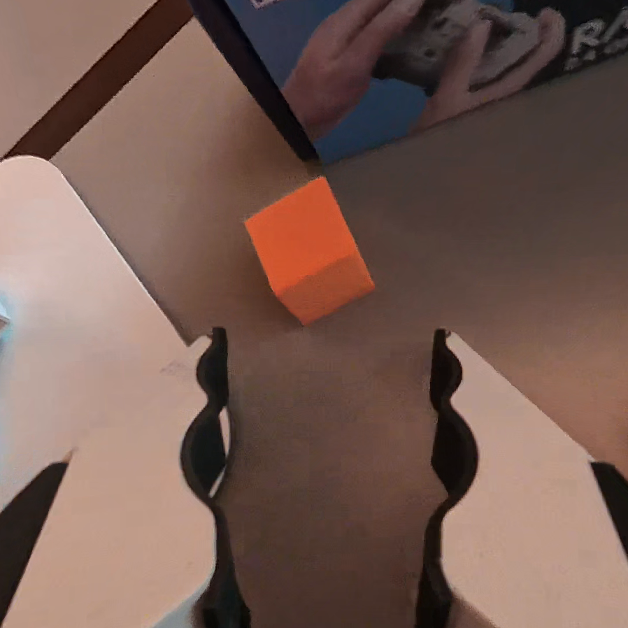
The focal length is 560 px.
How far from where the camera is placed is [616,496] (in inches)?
3.16

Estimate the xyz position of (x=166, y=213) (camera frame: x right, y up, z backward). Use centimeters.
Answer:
(-5.1, 3.3, -20.8)

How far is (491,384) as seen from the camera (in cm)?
10.8

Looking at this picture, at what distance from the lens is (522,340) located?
15.2cm

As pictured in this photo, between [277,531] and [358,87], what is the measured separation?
0.124m

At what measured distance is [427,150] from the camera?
18.1cm

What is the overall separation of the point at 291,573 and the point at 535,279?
107 mm

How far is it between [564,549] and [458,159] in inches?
5.16

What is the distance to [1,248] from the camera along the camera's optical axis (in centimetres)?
22.3

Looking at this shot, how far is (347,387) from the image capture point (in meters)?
0.164

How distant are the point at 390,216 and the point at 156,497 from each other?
0.396ft

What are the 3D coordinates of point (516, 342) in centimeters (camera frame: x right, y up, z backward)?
(5.6, -0.9, -15.3)

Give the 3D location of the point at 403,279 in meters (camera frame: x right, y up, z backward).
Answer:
(0.027, 0.009, -0.170)

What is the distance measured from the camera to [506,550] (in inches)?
2.80

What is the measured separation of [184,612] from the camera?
6.4cm

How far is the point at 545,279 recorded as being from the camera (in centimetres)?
15.6
